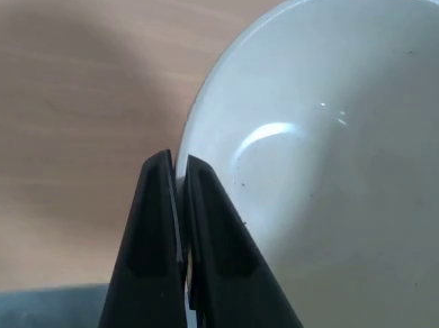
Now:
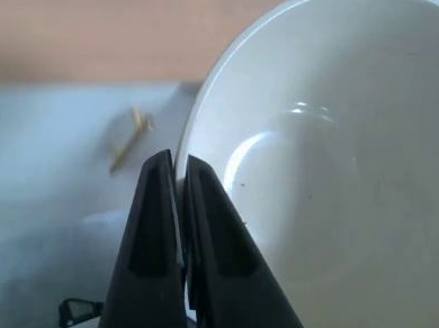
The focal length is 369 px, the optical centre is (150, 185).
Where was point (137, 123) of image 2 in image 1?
hidden
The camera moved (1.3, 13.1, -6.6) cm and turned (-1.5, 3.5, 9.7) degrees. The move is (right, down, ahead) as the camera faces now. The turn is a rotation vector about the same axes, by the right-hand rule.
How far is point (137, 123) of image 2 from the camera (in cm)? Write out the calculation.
Same point in image 1: hidden, so can't triangulate
Depth by eye: about 41.6 cm
